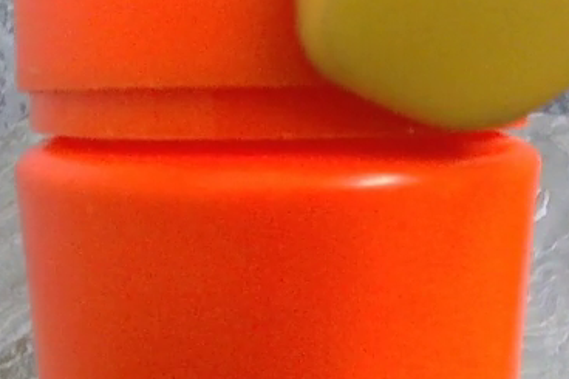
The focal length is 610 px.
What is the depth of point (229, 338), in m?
0.046
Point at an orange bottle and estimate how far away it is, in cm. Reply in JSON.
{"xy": [277, 271], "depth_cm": 4.4}
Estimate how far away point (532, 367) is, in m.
0.362
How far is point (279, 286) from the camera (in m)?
0.045
